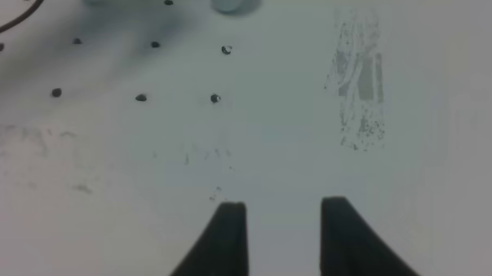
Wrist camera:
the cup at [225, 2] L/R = left
